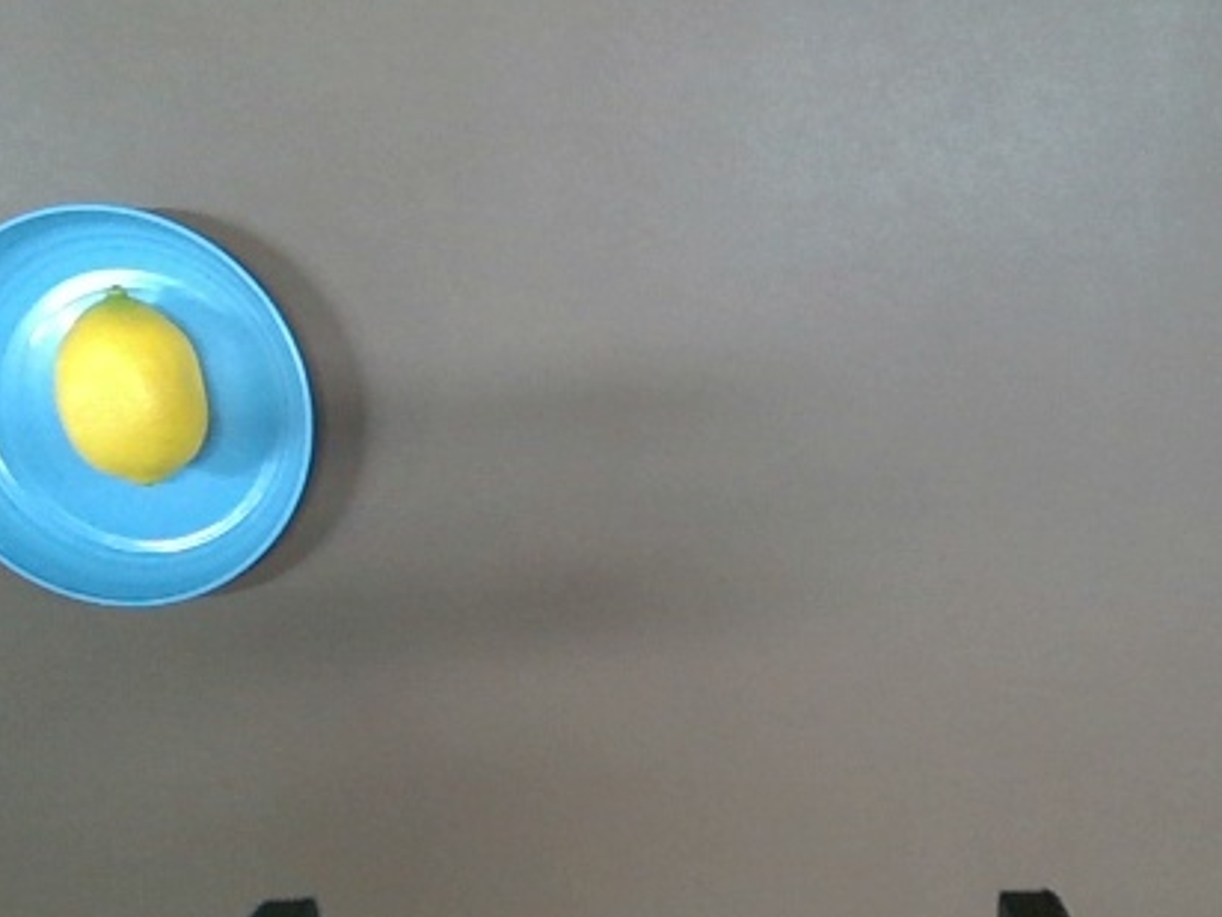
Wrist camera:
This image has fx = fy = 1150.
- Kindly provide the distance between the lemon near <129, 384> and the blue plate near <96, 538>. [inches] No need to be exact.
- ~4 in
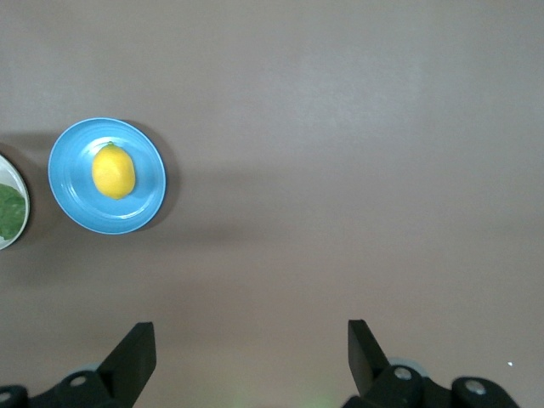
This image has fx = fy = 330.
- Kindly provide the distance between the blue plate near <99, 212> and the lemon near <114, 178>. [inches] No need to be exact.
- ~4 in
